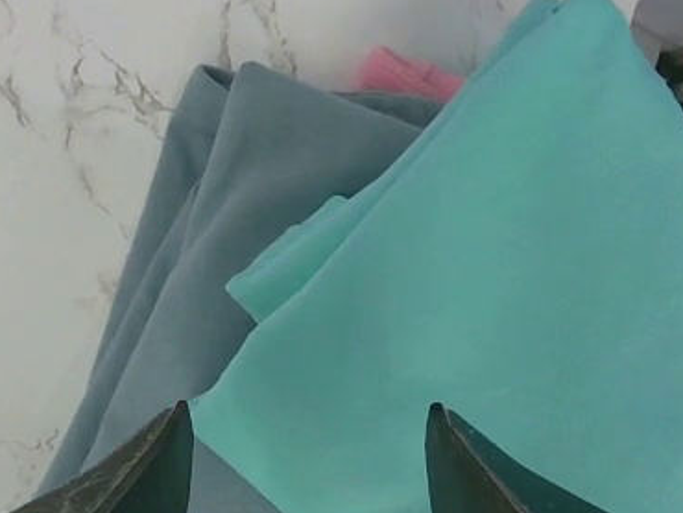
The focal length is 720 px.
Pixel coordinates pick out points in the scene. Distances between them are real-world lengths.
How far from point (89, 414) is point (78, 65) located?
11.1cm

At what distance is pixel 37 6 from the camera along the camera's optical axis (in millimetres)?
228

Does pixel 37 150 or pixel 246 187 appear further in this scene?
pixel 37 150

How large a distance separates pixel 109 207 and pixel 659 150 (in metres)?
0.167

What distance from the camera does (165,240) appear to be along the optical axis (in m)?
0.235

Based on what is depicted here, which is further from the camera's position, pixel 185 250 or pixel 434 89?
pixel 434 89

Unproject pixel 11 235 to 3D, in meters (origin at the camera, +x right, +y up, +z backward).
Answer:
(-0.105, 0.007, -0.228)

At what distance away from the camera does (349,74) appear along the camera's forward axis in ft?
0.898

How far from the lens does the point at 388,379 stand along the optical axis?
17.6 centimetres

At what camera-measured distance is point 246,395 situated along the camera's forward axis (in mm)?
167

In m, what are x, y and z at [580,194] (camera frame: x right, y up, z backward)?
(0.062, 0.016, -0.191)

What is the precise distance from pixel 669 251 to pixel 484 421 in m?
0.067

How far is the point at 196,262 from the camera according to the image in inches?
8.19

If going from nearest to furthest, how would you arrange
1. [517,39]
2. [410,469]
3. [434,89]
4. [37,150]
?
[410,469]
[517,39]
[37,150]
[434,89]

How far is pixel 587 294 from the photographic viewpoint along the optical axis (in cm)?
18.9

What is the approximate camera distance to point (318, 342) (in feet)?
0.561

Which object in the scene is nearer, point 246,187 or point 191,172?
point 246,187

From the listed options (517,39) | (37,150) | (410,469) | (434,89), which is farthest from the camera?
(434,89)

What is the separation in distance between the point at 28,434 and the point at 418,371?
13.9cm

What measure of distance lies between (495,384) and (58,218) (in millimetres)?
148

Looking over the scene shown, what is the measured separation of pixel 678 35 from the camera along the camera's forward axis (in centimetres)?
35.1

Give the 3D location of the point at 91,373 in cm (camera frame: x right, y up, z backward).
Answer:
(-8.5, -4.0, -24.0)

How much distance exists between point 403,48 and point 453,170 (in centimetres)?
11.5
